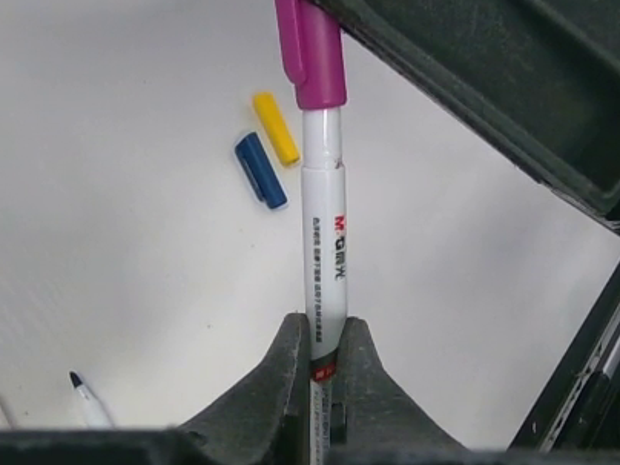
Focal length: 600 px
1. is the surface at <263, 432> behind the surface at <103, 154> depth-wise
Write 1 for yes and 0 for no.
0
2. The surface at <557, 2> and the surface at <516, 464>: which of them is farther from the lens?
the surface at <557, 2>
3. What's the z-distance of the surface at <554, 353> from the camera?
roughly 41.1 cm
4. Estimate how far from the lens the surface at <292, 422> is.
roughly 8.4 cm
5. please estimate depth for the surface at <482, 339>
roughly 37.8 cm
